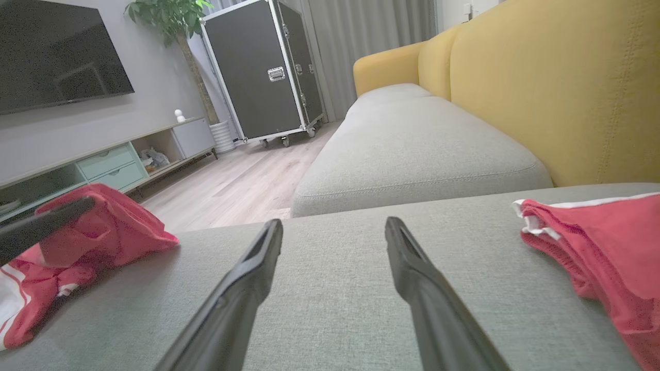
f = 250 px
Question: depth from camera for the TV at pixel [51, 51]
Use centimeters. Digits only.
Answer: 168

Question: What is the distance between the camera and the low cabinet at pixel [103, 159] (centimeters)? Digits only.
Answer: 179

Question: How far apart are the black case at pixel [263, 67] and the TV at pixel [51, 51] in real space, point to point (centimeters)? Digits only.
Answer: 154

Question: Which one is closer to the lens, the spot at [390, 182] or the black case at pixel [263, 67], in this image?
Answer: spot at [390, 182]

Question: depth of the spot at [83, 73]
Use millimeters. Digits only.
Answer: 1892

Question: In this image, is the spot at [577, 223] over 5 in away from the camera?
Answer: yes

